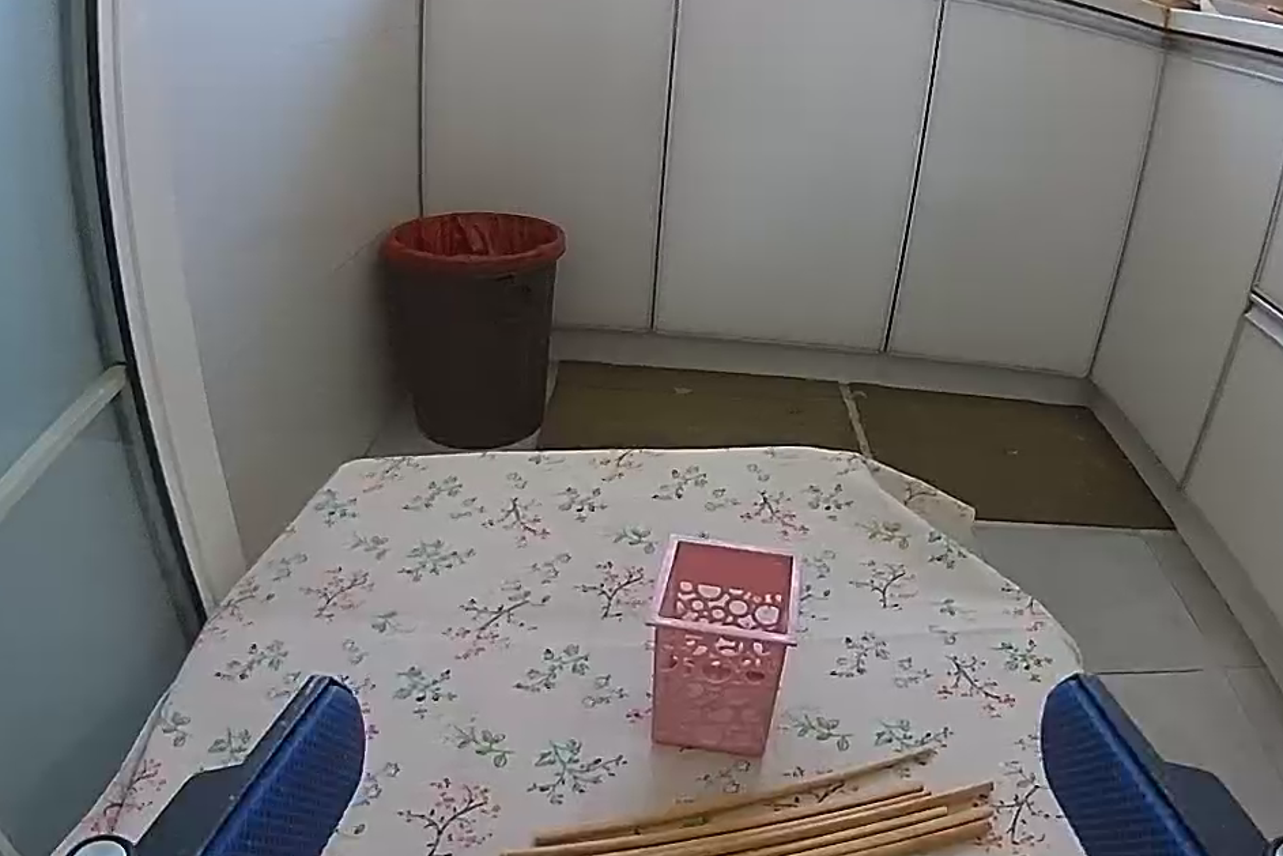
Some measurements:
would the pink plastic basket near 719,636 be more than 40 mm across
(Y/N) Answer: Y
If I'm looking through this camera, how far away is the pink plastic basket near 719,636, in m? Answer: Maybe 0.422 m.
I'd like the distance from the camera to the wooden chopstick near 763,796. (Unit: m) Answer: Roughly 0.441 m.
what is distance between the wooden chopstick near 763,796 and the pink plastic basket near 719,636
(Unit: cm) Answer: About 10.3 cm.
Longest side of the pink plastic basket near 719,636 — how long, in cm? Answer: around 11.9 cm
